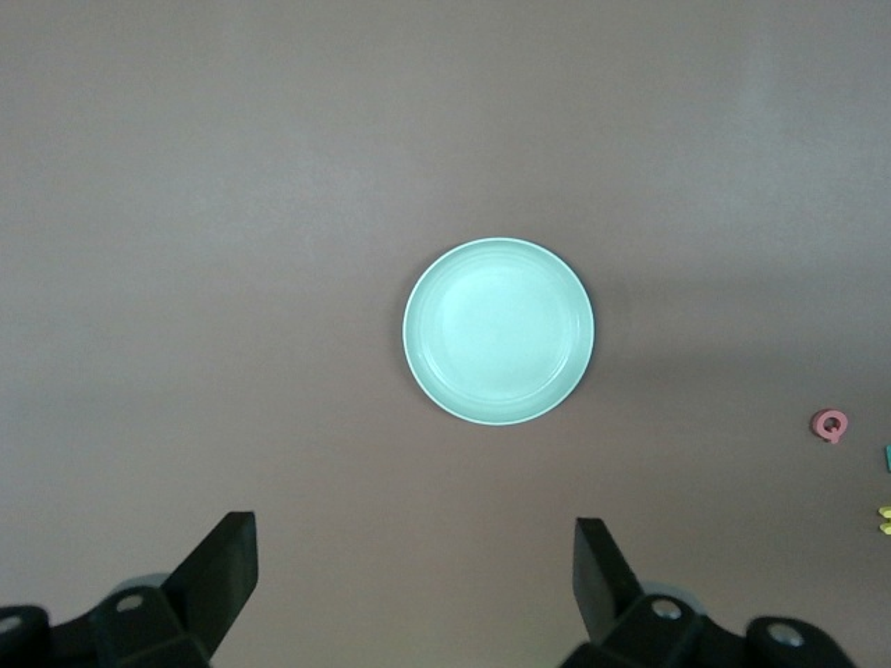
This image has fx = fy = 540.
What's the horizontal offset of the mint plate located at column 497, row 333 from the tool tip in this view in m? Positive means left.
-0.061
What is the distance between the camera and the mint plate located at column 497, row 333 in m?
0.588
